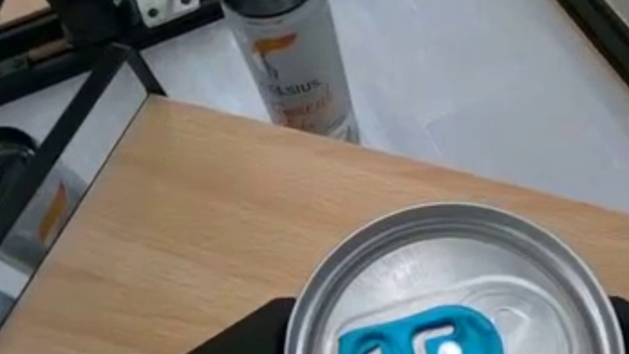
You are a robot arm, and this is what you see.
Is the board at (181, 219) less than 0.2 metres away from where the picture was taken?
no
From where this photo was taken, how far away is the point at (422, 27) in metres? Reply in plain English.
The camera depth at the point at (422, 27) is 0.498 metres.
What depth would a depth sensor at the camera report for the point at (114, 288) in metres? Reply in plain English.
The camera depth at the point at (114, 288) is 0.259 metres.
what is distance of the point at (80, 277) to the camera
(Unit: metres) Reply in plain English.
The camera sees the point at (80, 277) at a depth of 0.266 metres.
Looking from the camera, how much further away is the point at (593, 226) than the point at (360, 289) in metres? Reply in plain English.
The point at (593, 226) sits deeper in the scene than the point at (360, 289), by 0.134 metres.
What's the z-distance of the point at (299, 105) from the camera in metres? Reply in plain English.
The distance from the camera to the point at (299, 105) is 0.367 metres.
